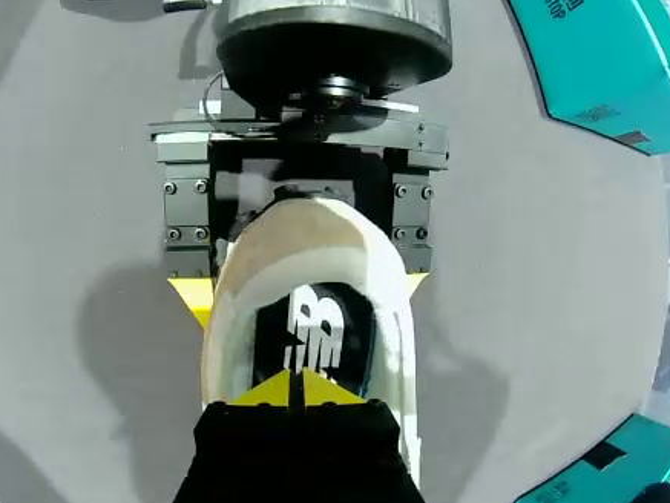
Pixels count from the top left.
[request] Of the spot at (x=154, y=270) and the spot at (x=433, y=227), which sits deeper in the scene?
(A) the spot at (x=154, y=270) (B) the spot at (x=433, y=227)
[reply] (B) the spot at (x=433, y=227)
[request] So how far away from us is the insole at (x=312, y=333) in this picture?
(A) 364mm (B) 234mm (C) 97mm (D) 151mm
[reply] (D) 151mm
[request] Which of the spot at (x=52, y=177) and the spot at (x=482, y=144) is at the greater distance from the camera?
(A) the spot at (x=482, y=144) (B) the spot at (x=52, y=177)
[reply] (A) the spot at (x=482, y=144)
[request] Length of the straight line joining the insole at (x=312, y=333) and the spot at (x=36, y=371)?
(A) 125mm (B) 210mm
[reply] (B) 210mm
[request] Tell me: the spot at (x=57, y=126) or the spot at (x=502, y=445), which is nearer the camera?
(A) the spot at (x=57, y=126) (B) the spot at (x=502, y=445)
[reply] (A) the spot at (x=57, y=126)
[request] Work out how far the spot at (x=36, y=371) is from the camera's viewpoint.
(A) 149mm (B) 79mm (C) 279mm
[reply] (A) 149mm
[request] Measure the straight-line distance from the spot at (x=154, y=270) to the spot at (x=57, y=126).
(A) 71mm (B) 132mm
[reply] (B) 132mm
